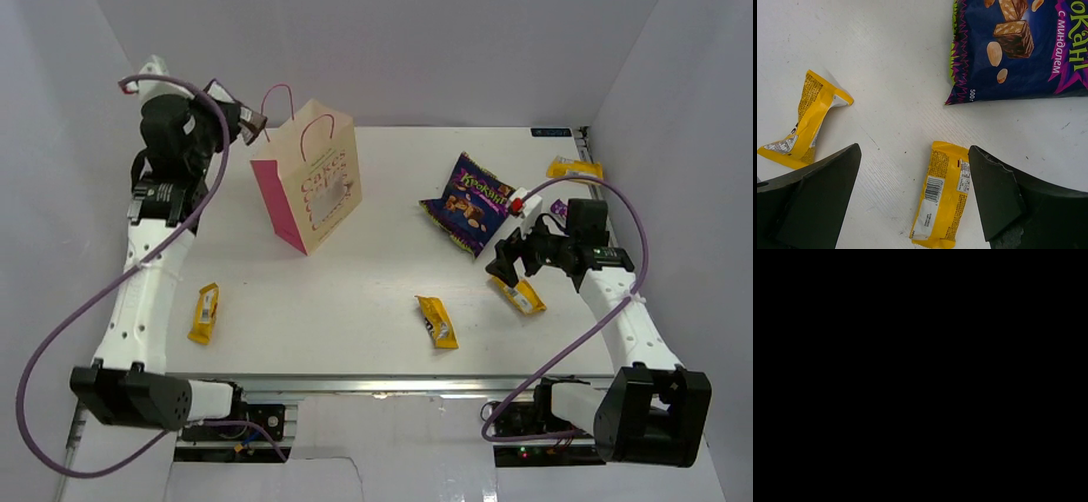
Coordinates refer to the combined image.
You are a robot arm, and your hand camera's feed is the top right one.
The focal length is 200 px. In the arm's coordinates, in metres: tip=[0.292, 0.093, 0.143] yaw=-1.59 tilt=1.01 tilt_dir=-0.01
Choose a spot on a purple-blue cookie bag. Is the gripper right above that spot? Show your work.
Purple-blue cookie bag: pixel (1026, 46)
Spot straight below the gripper: (919, 151)
Gap right in the picture ≈ 0.120 m
Gap up in the picture ≈ 0.116 m
Picture right, in the arm's axes = (cos(yaw), sin(yaw)) = (cos(-1.59), sin(-1.59)) = (-0.019, -1.000)
Picture up, in the arm's axes = (-sin(yaw), cos(yaw)) = (1.000, -0.019)
Move = gap right · picture right + gap up · picture up = 0.120 · (-0.019, -1.000) + 0.116 · (1.000, -0.019) = (0.114, -0.122) m
Goal = tip + move = (0.292, 0.093) + (0.114, -0.122) = (0.406, -0.029) m
Length of the move = √(0.114² + (-0.122)²) = 0.167 m
Lined up (within 0.02 m)? 0.167 ≥ 0.02, so no
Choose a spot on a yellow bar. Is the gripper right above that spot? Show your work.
Yellow bar: pixel (945, 203)
Spot straight below the gripper: (919, 151)
Gap right in the picture ≈ 0.034 m
Gap up in the picture ≈ -0.062 m
Picture right, in the arm's axes = (cos(yaw), sin(yaw)) = (cos(-1.59), sin(-1.59)) = (-0.019, -1.000)
Picture up, in the arm's axes = (-sin(yaw), cos(yaw)) = (1.000, -0.019)
Move = gap right · picture right + gap up · picture up = 0.034 · (-0.019, -1.000) + (-0.062) · (1.000, -0.019) = (-0.063, -0.033) m
Goal = tip + move = (0.292, 0.093) + (-0.063, -0.033) = (0.229, 0.060) m
Length of the move = √((-0.063)² + (-0.033)²) = 0.071 m
Lined up (within 0.02 m)? 0.071 ≥ 0.02, so no
